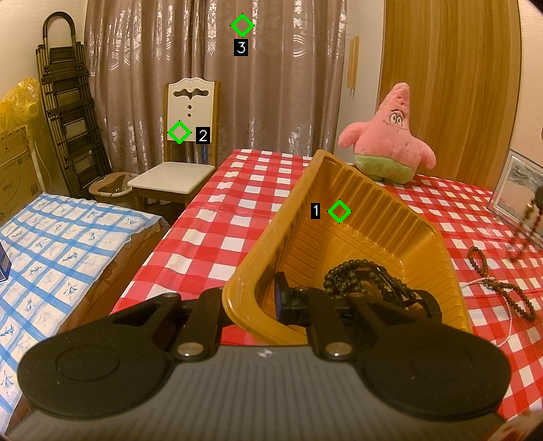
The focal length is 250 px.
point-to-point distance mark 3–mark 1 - 53.9 inches
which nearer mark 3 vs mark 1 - Mark 1
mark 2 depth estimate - 56.7 inches
